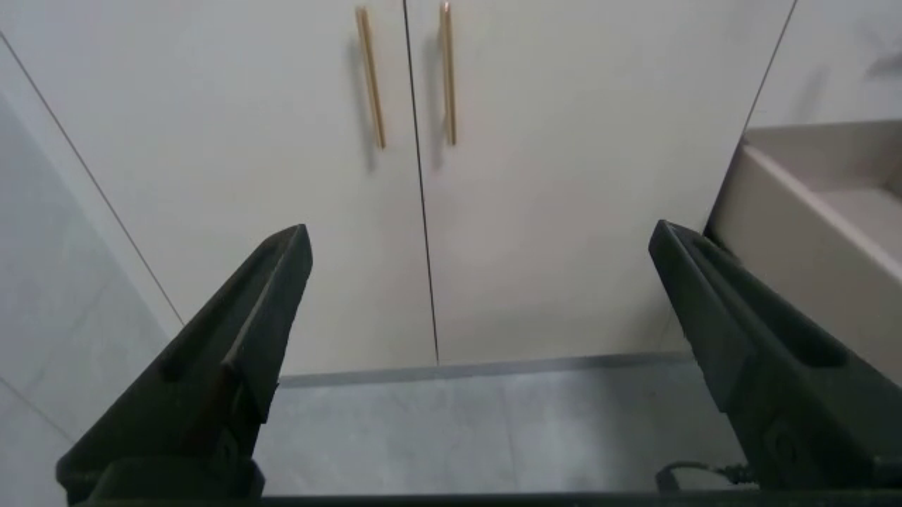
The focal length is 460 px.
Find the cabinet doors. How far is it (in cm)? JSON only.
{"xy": [564, 169], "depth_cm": 60.2}
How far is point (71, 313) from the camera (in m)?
0.577
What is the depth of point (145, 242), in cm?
63.6
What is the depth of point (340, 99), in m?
0.527
